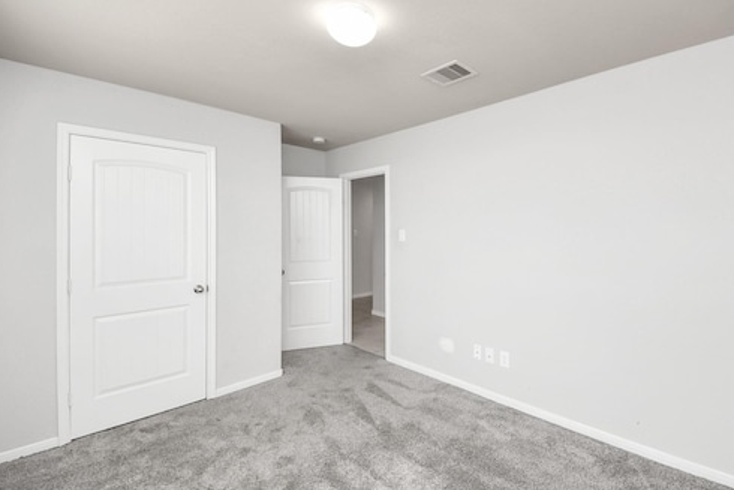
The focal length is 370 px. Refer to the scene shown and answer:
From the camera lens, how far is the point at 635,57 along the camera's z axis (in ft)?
6.45

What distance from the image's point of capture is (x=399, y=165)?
147 inches

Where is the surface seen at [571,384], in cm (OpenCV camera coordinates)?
(142, 96, 242)

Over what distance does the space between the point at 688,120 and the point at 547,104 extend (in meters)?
0.88

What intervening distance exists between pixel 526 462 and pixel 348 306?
9.27 feet

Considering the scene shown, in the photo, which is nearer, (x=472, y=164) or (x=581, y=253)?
(x=581, y=253)

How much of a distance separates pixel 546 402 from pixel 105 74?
3.72 metres

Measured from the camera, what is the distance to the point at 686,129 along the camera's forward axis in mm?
1851

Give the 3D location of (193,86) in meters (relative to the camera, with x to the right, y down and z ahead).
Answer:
(-1.18, -1.11, 2.73)

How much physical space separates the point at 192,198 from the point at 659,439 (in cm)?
359

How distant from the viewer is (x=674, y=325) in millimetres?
1926

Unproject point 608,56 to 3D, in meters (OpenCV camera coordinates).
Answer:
(1.41, -1.10, 1.97)

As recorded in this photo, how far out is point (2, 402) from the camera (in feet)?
8.08

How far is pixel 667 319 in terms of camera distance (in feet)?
6.40

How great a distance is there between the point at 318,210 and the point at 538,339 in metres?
2.77

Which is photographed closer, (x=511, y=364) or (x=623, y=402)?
(x=623, y=402)

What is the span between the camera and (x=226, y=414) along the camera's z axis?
2.92m

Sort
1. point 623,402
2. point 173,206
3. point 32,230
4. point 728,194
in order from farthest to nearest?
point 173,206
point 32,230
point 623,402
point 728,194

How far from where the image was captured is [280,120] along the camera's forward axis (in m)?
3.49

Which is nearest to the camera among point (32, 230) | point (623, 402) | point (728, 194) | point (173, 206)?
point (728, 194)

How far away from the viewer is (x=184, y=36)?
2044 millimetres

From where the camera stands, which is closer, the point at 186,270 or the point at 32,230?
the point at 32,230

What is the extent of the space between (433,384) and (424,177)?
1886mm
